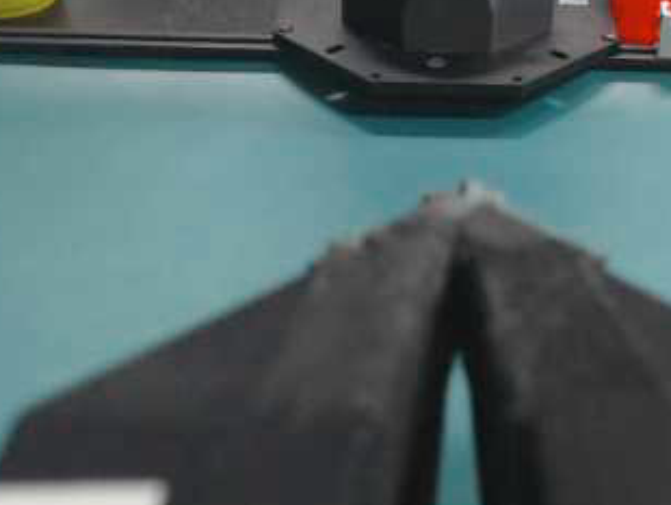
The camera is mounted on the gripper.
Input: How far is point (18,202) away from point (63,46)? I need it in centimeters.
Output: 11.8 cm
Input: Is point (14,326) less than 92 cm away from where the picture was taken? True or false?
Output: True
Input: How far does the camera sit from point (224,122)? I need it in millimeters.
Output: 548 mm
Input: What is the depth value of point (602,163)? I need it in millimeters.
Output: 522 mm
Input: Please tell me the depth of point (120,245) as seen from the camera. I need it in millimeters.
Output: 478 mm
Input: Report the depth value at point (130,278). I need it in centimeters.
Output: 46.1 cm
